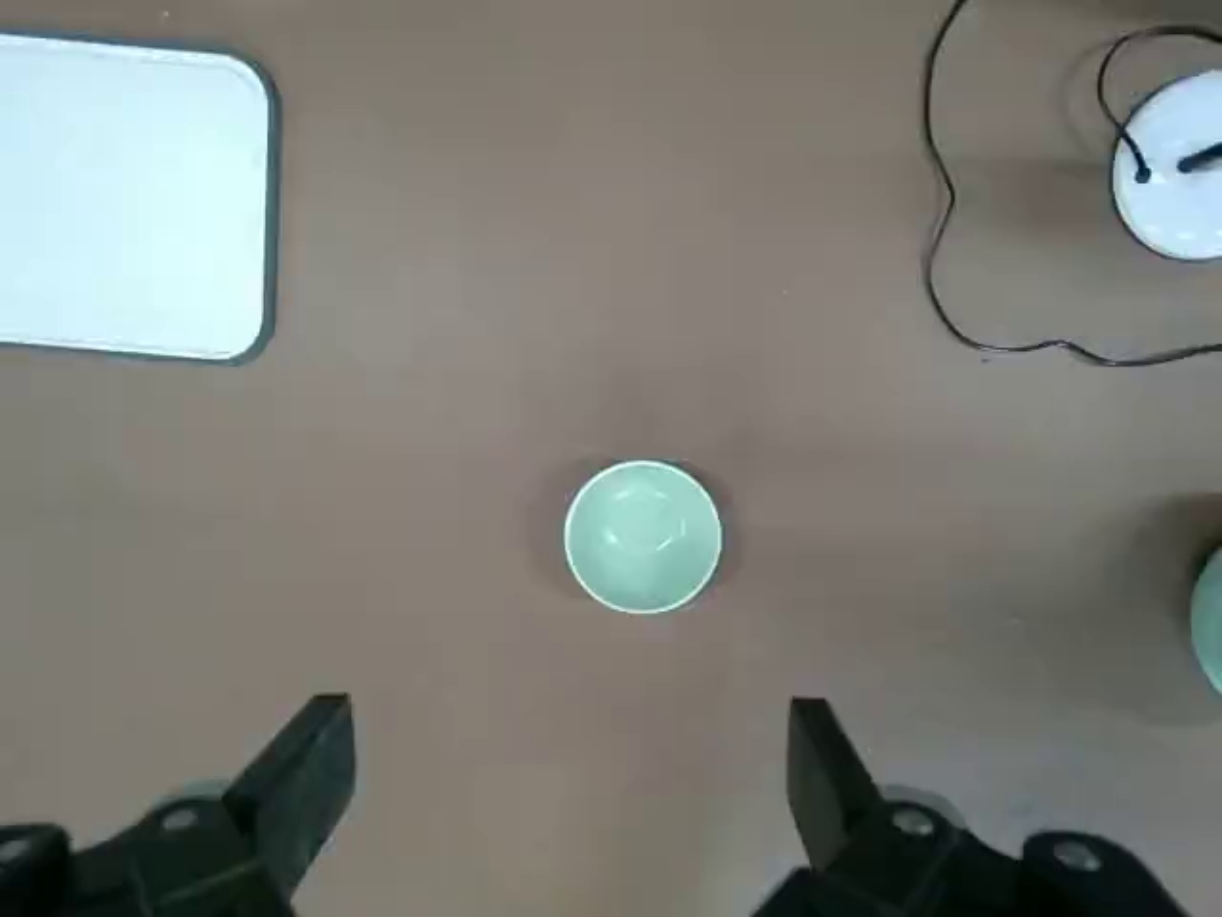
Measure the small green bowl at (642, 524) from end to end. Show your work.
Physical span ≈ 12.7 cm
Endpoints: (564, 537), (720, 537)
Span in the image = 720 - 564 = 156 px
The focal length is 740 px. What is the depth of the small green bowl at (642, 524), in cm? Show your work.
Distance from the camera = focal length * physical span / span in the image = 740 * 12.7 / 156 = 60.2 cm
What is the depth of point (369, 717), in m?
0.653
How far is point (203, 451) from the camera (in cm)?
62.7
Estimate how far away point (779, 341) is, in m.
0.605
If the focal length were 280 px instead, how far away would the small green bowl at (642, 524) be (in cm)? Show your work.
Distance from the camera = focal length * physical span / span in the image = 280 * 12.7 / 156 = 22.8 cm
